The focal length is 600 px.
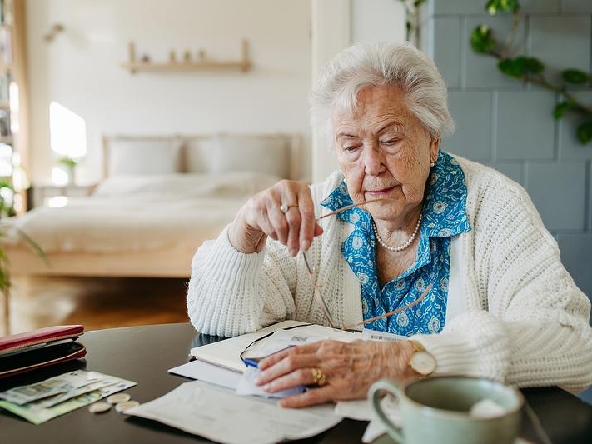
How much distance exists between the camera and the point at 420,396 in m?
0.54

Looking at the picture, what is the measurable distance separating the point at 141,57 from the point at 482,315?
5.30 metres

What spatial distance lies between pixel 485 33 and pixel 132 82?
4.39 meters

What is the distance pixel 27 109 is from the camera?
18.9 ft

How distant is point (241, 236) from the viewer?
3.76ft

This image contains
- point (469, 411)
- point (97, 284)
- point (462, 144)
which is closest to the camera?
point (469, 411)

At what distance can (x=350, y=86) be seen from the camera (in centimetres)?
120

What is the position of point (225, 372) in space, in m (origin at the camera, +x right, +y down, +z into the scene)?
(-0.10, 0.22, 0.88)

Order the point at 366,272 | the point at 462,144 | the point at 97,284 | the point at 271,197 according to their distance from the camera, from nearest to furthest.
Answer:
the point at 271,197, the point at 366,272, the point at 462,144, the point at 97,284

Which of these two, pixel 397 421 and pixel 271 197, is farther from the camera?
pixel 271 197

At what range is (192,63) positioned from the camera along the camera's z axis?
5.47 m

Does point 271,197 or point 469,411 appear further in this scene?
point 271,197

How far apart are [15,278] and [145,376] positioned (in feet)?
13.2

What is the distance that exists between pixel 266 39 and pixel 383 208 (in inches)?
182

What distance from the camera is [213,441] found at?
0.66 m

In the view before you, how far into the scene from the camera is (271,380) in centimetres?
79

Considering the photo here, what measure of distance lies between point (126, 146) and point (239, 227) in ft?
15.1

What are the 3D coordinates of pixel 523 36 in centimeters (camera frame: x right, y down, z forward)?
(72, -59, 192)

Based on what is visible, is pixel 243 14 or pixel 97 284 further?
pixel 243 14

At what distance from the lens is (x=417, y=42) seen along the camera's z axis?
2.12m

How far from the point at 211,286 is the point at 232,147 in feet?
14.0

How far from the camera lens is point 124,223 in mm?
3380

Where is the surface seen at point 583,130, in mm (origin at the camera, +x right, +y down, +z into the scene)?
(908, -290, 1925)
